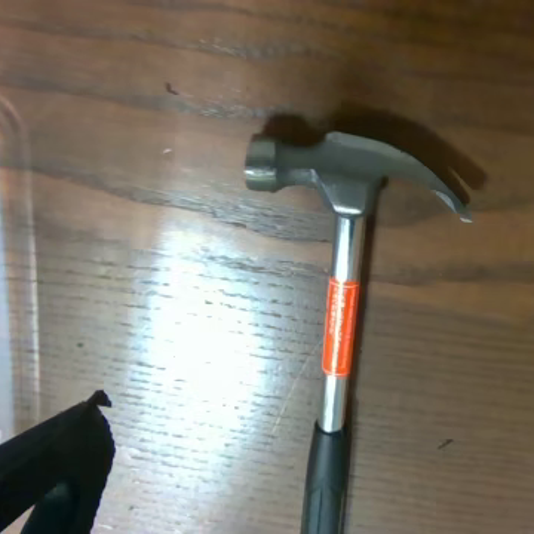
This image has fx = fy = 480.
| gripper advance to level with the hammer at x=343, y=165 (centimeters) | 6.3 |
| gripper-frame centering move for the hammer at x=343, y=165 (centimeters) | right by 0.2, then up by 4.0 |
